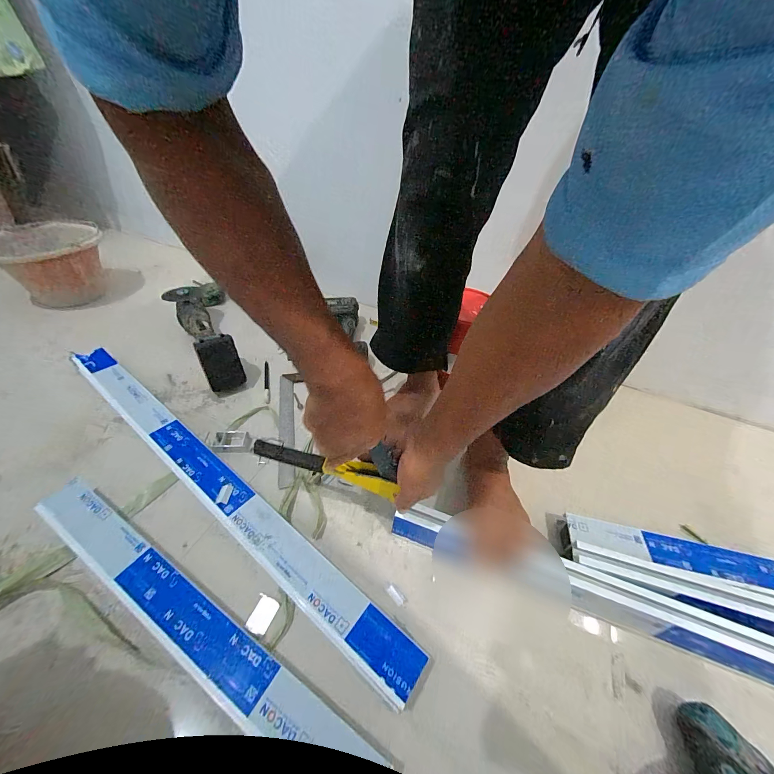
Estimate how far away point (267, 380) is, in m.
0.77
